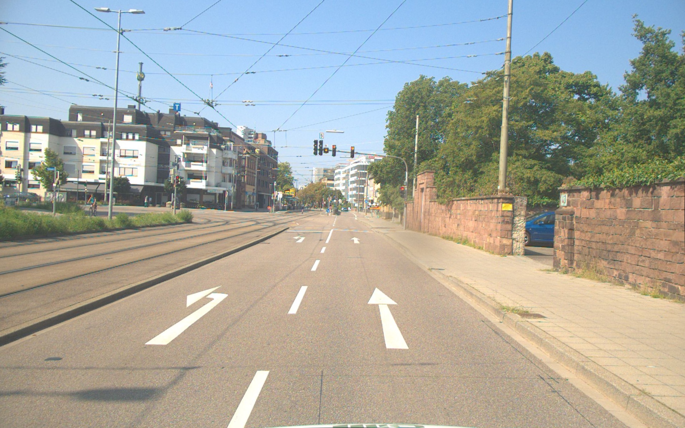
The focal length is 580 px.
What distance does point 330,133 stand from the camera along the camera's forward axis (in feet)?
143

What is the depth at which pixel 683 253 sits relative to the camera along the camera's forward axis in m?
9.62

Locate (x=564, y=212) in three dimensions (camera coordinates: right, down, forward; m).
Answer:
(5.45, 0.03, 14.50)

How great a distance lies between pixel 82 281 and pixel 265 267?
202 inches

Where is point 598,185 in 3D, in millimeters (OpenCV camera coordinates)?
(5491, -517, 12634)

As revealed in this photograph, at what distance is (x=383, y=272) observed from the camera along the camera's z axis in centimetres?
1442

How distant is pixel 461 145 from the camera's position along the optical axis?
4346 centimetres

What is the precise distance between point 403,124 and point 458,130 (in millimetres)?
9149

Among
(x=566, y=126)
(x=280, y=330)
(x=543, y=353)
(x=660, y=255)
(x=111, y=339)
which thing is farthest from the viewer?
(x=566, y=126)

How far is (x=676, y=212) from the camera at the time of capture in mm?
9872

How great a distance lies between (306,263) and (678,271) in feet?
31.9

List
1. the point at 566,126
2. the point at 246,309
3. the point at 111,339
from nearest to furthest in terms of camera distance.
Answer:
the point at 111,339, the point at 246,309, the point at 566,126

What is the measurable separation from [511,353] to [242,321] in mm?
3643

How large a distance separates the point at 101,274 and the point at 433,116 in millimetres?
44344

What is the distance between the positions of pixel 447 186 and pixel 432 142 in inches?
942

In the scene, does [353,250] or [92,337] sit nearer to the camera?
[92,337]

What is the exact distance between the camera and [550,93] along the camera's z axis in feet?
146

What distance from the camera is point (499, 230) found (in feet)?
64.6

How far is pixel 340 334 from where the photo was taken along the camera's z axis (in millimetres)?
7285

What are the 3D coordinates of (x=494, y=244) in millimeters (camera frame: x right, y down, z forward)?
(5157, 1138, 20348)

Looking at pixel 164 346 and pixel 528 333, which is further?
pixel 528 333

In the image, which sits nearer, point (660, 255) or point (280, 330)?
point (280, 330)

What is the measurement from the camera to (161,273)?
1283 centimetres
